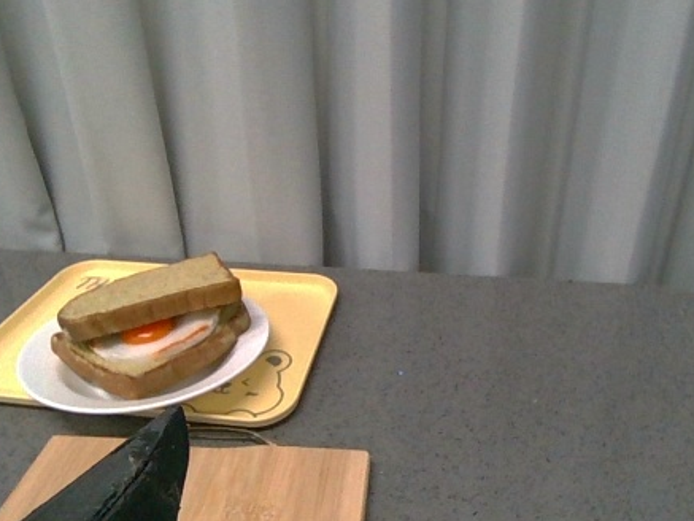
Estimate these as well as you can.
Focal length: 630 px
<question>Say which is nearer to the lens: pixel (656,442) or pixel (394,378). Answer in a sentence.</question>
<answer>Of pixel (656,442) and pixel (394,378), the one in front from the camera's view is pixel (656,442).</answer>
<question>Estimate the distance between the camera and pixel (361,34). Answer in a sentence.</question>
<answer>The camera's distance to pixel (361,34) comes out to 24 in.</answer>
<question>Distance of pixel (656,442) relative to pixel (394,378)? Answer in a sentence.</question>
<answer>The straight-line distance between pixel (394,378) and pixel (656,442) is 8 in.</answer>
<question>How far off is pixel (523,482) from whoever took this picture? Answer in a sentence.</question>
<answer>Pixel (523,482) sits 17 in from the camera.</answer>
<question>Judging by depth only, is pixel (269,455) nearer to the viewer than pixel (8,404)?</question>
<answer>yes</answer>
